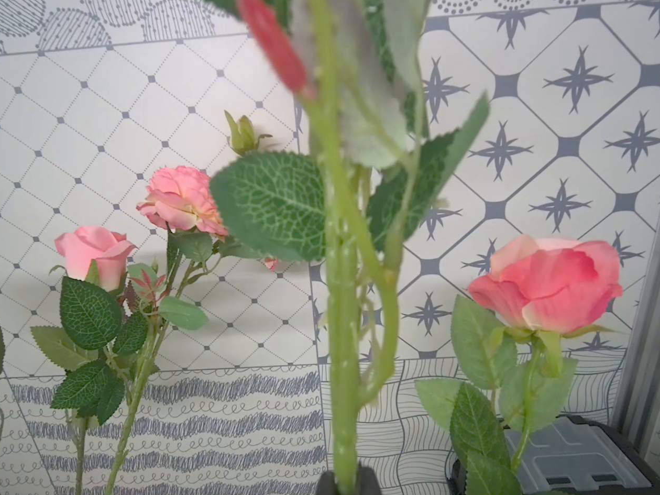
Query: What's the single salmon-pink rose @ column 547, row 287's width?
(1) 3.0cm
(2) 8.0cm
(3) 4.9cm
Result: (3)
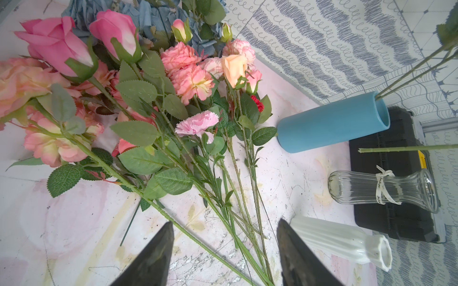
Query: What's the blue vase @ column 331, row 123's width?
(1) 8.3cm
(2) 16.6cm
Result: (1)
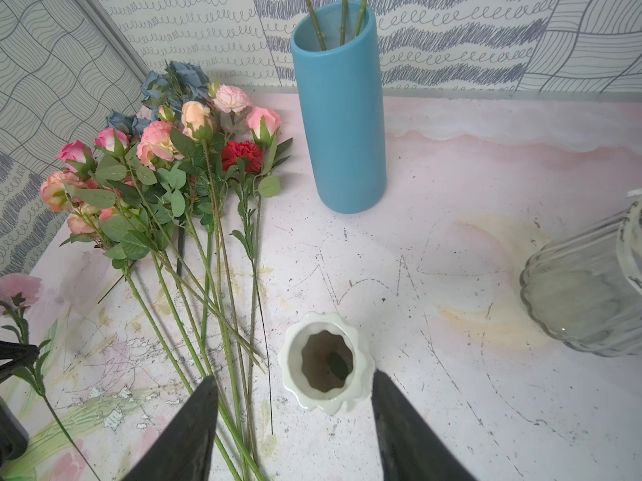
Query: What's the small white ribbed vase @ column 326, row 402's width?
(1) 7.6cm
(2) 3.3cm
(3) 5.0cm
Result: (3)
